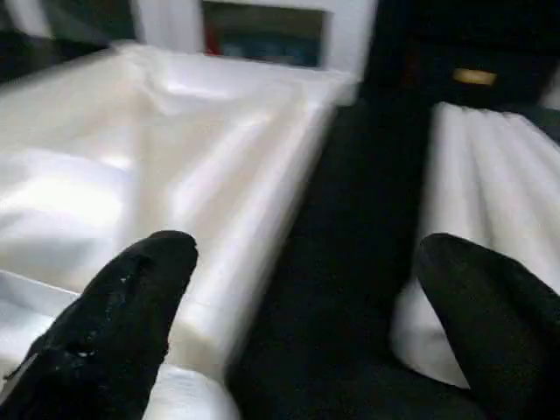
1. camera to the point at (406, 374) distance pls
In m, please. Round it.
0.19
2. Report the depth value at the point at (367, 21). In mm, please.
578
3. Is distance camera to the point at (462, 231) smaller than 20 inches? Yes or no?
Yes.
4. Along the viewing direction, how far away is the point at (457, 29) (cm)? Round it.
58
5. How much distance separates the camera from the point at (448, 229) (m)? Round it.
0.25
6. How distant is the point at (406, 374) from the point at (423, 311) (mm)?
38
